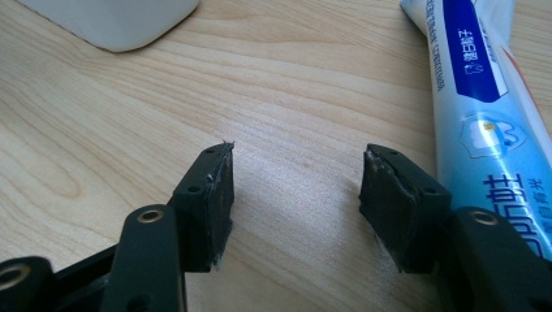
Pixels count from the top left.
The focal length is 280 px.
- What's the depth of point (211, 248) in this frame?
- ~7.0cm
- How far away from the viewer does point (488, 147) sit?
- ~7.7cm
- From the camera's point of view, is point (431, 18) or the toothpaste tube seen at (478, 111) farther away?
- point (431, 18)
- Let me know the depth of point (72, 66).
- ~14.6cm
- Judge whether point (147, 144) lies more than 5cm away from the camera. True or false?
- true
